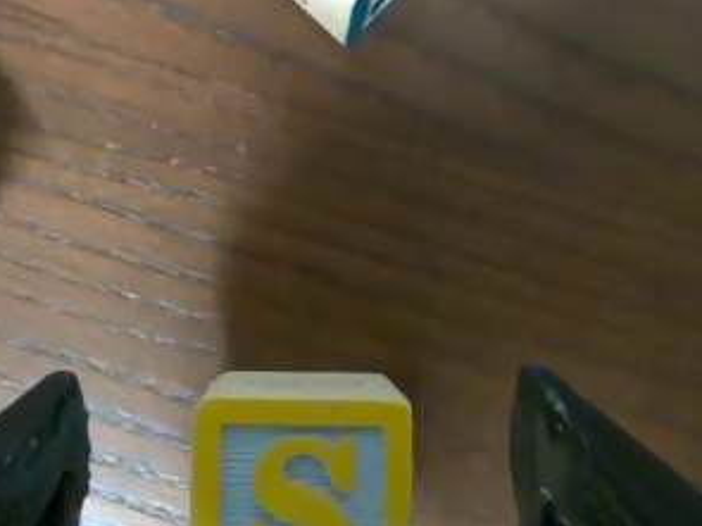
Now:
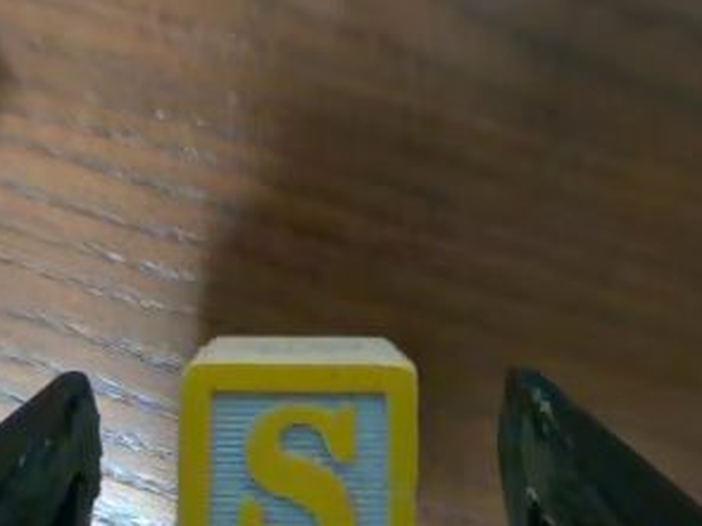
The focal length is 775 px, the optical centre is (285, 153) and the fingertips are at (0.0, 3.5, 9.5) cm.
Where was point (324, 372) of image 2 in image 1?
[326, 407]
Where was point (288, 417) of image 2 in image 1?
[293, 449]
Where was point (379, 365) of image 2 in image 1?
[377, 401]
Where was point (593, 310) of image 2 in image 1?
[579, 348]
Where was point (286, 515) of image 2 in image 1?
out of view
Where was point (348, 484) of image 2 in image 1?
[348, 512]
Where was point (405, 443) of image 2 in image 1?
[401, 475]
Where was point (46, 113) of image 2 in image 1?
[67, 159]
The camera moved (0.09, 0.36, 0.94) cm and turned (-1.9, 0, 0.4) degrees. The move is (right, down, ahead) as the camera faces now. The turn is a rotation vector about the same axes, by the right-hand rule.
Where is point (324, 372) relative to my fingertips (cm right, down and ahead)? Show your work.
In image 1: (326, 407)
Lens distortion: small
With the camera's turn undone = (326, 407) rotated by (1.9, 0, -0.4) degrees = (327, 379)
Disparity in y = 379 - 372 = 7 px, too small to triangulate
Estimated depth ≈ 9.0 cm
Right of the camera = (x - centre x) · depth / focal length = (324 - 285) · 9.0 / 775 = 0.5 cm
Down from the camera = (y - centre y) · depth / focal length = (372 - 153) · 9.0 / 775 = 2.5 cm
Offset = (right, down, depth) - fingertips = (0.5, 2.5, 9.0) - (0.0, 3.5, 9.5) = (0.5, -1.0, -0.5) cm
If I closed now, would that point be between the fingertips? maybe
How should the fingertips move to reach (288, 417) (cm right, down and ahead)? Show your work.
In image 1: (293, 449)
Lens distortion: small
With the camera's turn undone = (293, 449) rotated by (1.9, 0, -0.4) degrees = (295, 420)
Disparity in x = 295 - 288 = 7 px, too small to triangulate
Estimated depth ≈ 8.9 cm
Right of the camera = (x - centre x) · depth / focal length = (288 - 285) · 8.9 / 775 = 0.0 cm
Down from the camera = (y - centre y) · depth / focal length = (417 - 153) · 8.9 / 775 = 3.0 cm
Offset = (right, down, depth) - fingertips = (0.0, 3.0, 8.9) - (0.0, 3.5, 9.5) = (0.0, -0.5, -0.6) cm
If I closed now, would that point be between the fingertips? yes
